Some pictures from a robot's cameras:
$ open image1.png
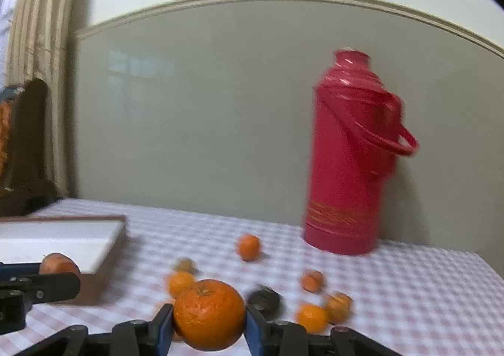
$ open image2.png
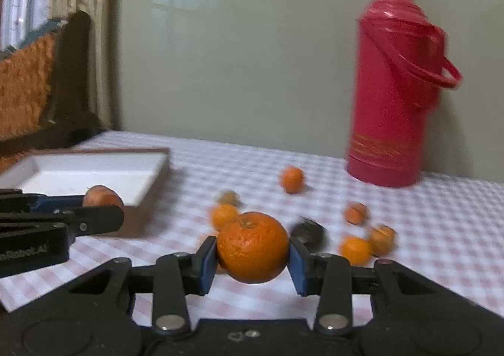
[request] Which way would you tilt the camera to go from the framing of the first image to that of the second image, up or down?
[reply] Down.
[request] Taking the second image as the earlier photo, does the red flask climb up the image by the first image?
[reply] No.
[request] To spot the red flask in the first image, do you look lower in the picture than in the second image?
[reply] Yes.
